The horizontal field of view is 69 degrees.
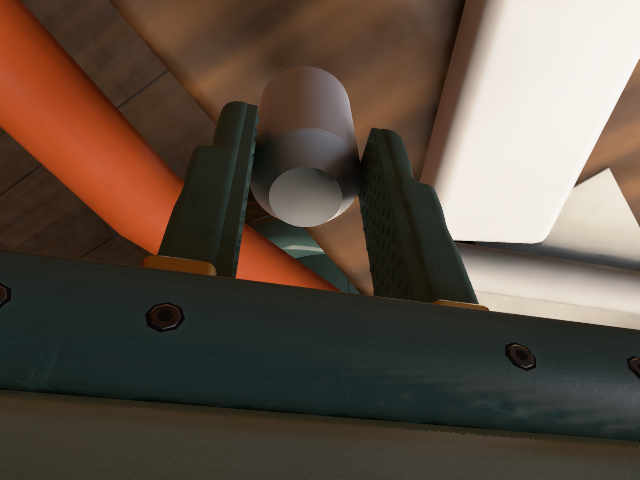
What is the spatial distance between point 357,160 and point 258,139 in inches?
1.25

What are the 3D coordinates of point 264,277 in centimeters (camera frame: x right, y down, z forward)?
(-3.2, 2.1, 26.4)

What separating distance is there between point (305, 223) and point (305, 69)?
6.3 cm

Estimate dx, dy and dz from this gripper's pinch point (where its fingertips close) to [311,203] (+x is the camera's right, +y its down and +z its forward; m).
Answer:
(0.001, 0.020, -0.009)

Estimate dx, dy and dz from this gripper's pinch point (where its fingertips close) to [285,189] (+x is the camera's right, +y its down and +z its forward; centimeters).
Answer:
(-0.7, 1.6, -1.3)

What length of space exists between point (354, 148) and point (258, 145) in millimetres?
30

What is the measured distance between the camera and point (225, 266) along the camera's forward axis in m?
0.087

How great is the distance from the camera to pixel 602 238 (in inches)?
11.36

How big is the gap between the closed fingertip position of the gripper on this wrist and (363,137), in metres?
0.098

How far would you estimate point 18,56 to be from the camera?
0.183 m

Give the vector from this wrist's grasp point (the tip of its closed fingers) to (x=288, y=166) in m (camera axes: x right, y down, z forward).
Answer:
(-0.006, 0.010, -0.017)

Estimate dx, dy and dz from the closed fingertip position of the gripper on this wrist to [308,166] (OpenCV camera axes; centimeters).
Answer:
(0.0, 1.0, -1.8)

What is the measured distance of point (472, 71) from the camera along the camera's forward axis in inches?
7.40

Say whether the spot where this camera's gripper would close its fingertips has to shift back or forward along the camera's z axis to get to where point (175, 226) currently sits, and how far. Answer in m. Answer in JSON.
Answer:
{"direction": "back", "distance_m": 0.059}

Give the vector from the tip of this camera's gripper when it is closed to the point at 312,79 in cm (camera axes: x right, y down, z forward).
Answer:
(0.1, -2.6, 1.4)

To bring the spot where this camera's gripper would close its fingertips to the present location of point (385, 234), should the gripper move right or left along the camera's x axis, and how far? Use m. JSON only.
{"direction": "right", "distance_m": 0.019}

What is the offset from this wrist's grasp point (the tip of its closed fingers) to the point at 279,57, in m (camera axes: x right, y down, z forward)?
(-0.015, -0.053, 0.064)

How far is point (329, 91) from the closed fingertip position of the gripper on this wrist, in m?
0.024

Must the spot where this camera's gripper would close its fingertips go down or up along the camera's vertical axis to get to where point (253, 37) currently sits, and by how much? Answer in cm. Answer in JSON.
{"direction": "up", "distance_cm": 6.0}

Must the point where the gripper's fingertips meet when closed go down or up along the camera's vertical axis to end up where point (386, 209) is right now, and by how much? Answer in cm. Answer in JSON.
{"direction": "down", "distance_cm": 2.4}
